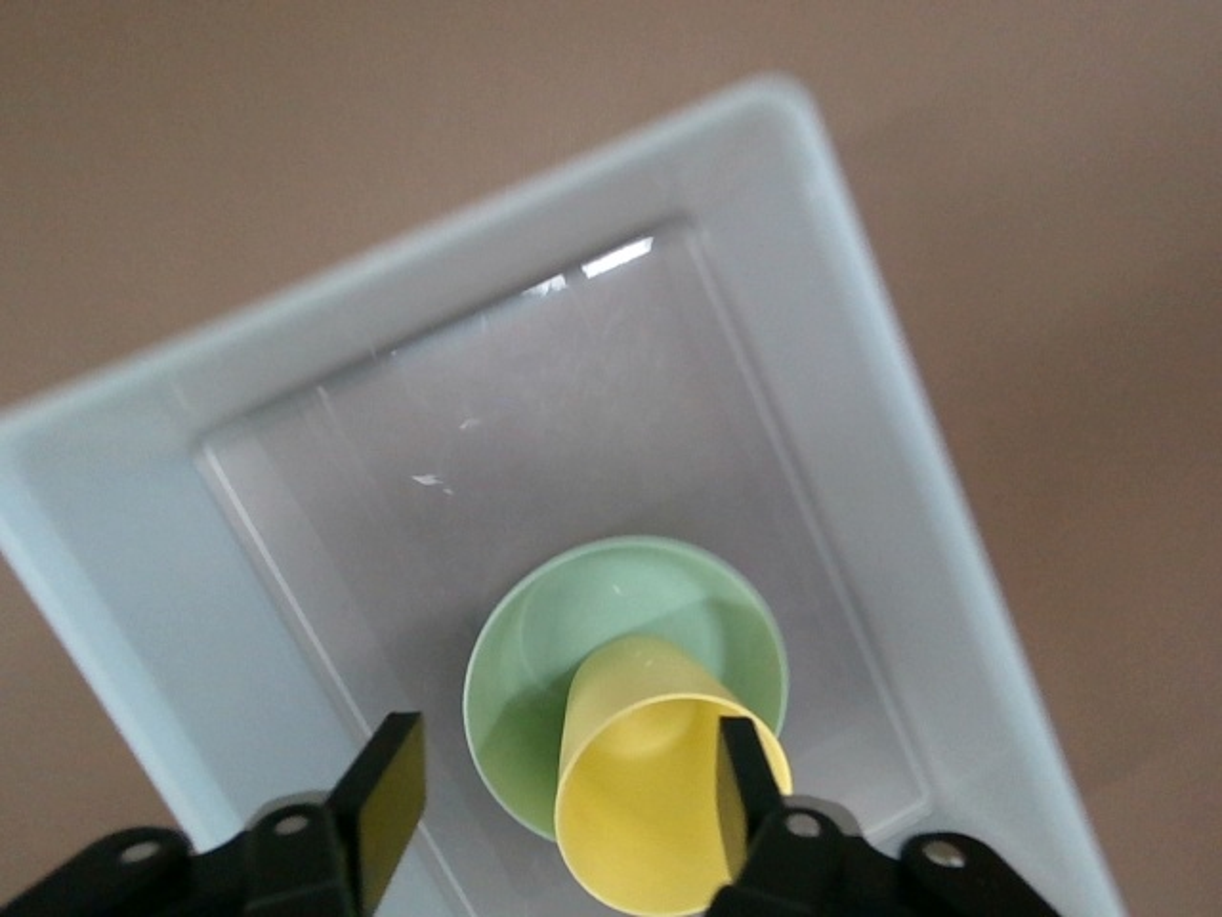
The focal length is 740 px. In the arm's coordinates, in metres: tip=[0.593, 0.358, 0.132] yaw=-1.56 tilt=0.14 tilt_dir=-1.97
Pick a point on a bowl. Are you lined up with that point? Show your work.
Bowl: at (631, 612)
Where the gripper would land: (547, 569)
Error right in the image ~ 0.035 m
Error up in the image ~ -0.020 m
Image right, in the arm's axes = (cos(yaw), sin(yaw)) = (cos(-1.56), sin(-1.56)) = (0.011, -1.000)
Image up, in the arm's axes = (-sin(yaw), cos(yaw)) = (1.000, 0.011)
Move = error right * image right + error up * image up = 0.035 * (0.011, -1.000) + (-0.020) * (1.000, 0.011) = (-0.020, -0.035) m
Goal = tip + move = (0.593, 0.358) + (-0.020, -0.035) = (0.573, 0.323) m
Distance to move = sqrt((-0.020)**2 + (-0.035)**2) = 0.040 m
Lined up (within 0.02 m)? 0.040 >= 0.02, so no
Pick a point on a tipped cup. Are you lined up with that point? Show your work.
Tipped cup: at (650, 793)
Where the gripper would land: (547, 569)
Error right in the image ~ 0.036 m
Error up in the image ~ -0.083 m
Image right, in the arm's axes = (cos(yaw), sin(yaw)) = (cos(-1.56), sin(-1.56)) = (0.011, -1.000)
Image up, in the arm's axes = (-sin(yaw), cos(yaw)) = (1.000, 0.011)
Move = error right * image right + error up * image up = 0.036 * (0.011, -1.000) + (-0.083) * (1.000, 0.011) = (-0.083, -0.037) m
Goal = tip + move = (0.593, 0.358) + (-0.083, -0.037) = (0.510, 0.321) m
Distance to move = sqrt((-0.083)**2 + (-0.037)**2) = 0.091 m
Lined up (within 0.02 m)? 0.091 >= 0.02, so no
